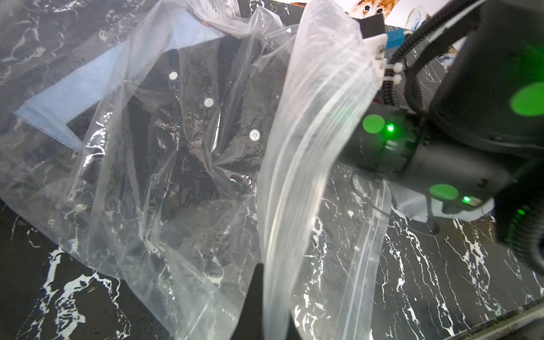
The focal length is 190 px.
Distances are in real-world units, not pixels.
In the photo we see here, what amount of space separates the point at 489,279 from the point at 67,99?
29.25 inches

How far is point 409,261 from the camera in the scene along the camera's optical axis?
0.312 metres

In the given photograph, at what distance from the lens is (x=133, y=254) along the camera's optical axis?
0.224 metres

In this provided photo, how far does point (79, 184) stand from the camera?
0.237 metres

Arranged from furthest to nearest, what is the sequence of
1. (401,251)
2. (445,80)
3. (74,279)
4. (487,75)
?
(401,251)
(74,279)
(445,80)
(487,75)

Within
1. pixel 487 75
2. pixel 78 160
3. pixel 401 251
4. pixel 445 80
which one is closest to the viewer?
pixel 487 75

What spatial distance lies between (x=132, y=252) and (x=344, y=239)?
0.949 ft

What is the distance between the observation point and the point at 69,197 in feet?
0.752

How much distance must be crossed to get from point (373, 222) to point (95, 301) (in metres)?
0.384

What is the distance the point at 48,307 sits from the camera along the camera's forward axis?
0.628ft

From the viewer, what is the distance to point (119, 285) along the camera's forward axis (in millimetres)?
211

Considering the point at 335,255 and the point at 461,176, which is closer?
the point at 461,176

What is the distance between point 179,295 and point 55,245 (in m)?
0.146

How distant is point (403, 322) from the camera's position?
27.4 centimetres

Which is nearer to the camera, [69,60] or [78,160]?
[78,160]

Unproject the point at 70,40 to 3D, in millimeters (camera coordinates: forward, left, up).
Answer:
(308, 319, 192)

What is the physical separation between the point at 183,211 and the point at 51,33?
13.88 inches

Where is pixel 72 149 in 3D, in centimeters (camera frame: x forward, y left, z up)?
(24.9, 25.5, 2.0)

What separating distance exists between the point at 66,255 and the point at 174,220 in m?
0.112

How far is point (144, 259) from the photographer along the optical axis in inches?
8.85

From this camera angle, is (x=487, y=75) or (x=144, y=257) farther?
(x=144, y=257)

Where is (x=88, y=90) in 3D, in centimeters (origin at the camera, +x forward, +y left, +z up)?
(28.3, 26.6, 10.5)

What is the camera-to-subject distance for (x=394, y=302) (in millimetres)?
281
